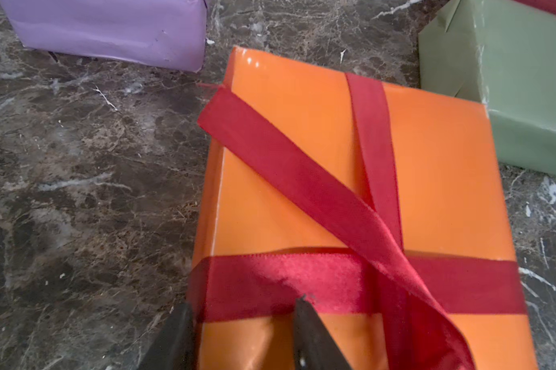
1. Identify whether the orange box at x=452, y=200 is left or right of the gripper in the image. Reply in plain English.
Measured against the claw, the orange box at x=452, y=200 lies right.
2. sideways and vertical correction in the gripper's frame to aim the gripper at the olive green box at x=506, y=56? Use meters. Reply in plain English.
To center the olive green box at x=506, y=56 on the tool axis, the gripper moves 0.229 m to the right and 0.062 m up.
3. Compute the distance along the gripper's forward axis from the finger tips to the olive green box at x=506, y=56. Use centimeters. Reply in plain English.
The olive green box at x=506, y=56 lies ahead of the gripper tips, along the gripper axis, by 18.5 cm.
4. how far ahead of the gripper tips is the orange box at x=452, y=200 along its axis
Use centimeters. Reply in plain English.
Moving straight along its axis, the tool tip reaches the level of the orange box at x=452, y=200 after 3.8 cm.
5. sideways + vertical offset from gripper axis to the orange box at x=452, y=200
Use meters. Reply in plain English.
To center the orange box at x=452, y=200 on the tool axis, the gripper moves 0.093 m to the right and 0.021 m up.
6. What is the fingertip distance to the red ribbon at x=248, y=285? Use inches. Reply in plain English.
The red ribbon at x=248, y=285 is located 0.5 in from the end effector's fingertips.
